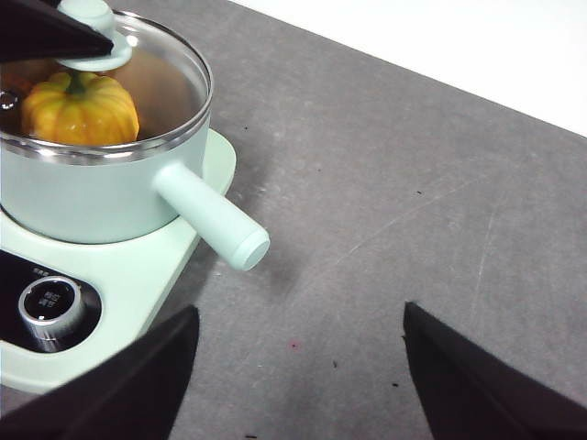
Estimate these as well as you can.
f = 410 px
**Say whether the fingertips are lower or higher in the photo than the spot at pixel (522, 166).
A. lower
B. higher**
A. lower

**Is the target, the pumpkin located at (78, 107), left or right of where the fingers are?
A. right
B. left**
B. left

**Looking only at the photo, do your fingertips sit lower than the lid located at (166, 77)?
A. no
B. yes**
B. yes

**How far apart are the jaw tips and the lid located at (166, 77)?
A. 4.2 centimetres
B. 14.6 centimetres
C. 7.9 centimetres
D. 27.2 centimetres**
D. 27.2 centimetres

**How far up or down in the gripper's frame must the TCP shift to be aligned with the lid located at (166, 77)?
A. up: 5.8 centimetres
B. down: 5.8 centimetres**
A. up: 5.8 centimetres

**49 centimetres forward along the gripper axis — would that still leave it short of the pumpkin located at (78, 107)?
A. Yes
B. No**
B. No

